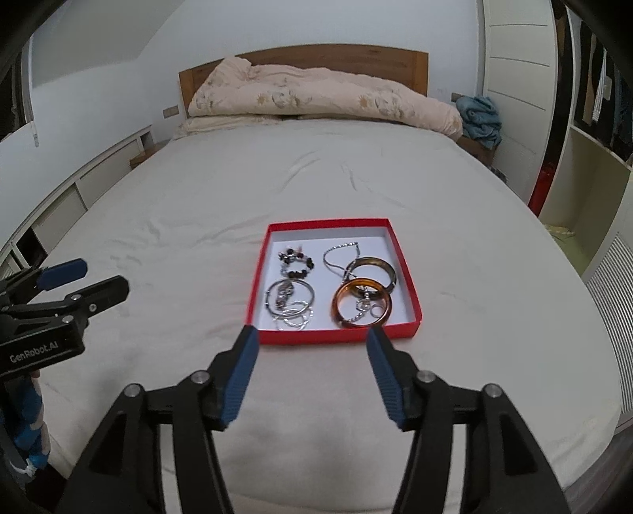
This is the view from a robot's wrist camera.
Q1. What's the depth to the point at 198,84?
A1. The camera sees the point at 198,84 at a depth of 131.2 centimetres.

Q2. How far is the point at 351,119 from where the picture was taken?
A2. The point at 351,119 is at a depth of 116.1 centimetres.

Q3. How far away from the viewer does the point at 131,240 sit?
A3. The distance from the camera to the point at 131,240 is 47.3 centimetres.

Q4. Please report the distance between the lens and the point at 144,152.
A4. The camera is separated from the point at 144,152 by 153.7 centimetres.

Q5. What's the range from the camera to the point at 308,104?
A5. The photo places the point at 308,104 at a depth of 109.7 centimetres.

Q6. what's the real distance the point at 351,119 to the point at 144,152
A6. The Euclidean distance from the point at 351,119 to the point at 144,152 measures 169.9 centimetres.

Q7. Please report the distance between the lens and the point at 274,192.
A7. From the viewpoint of this photo, the point at 274,192 is 56.1 centimetres away.

